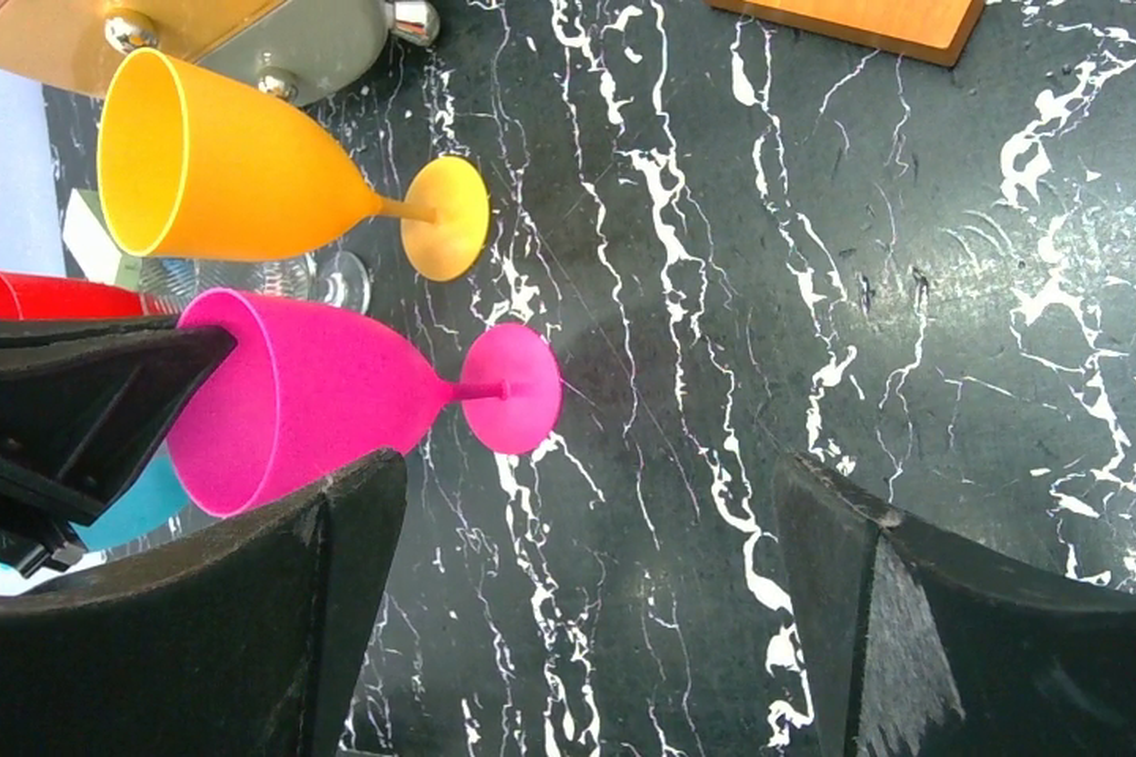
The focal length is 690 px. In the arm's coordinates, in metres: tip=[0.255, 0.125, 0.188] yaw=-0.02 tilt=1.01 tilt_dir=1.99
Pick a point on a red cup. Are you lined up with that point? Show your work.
Red cup: at (32, 295)
Going straight down, the gripper lands at: (830, 424)
Offset right in the image ≈ -0.374 m
Offset up in the image ≈ 0.069 m
Image right, in the arm's axes = (cos(yaw), sin(yaw)) = (cos(-0.02), sin(-0.02)) = (1.000, -0.020)
Image up, in the arm's axes = (-sin(yaw), cos(yaw)) = (0.020, 1.000)
Move = offset right × image right + offset up × image up = -0.374 × (1.000, -0.020) + 0.069 × (0.020, 1.000) = (-0.373, 0.076) m
Goal = tip + move = (0.255, 0.125) + (-0.373, 0.076) = (-0.118, 0.201) m
Distance to move = √((-0.373)² + 0.076²) = 0.381 m
Lined up (within 0.02 m)? 0.381 ≥ 0.02, so no
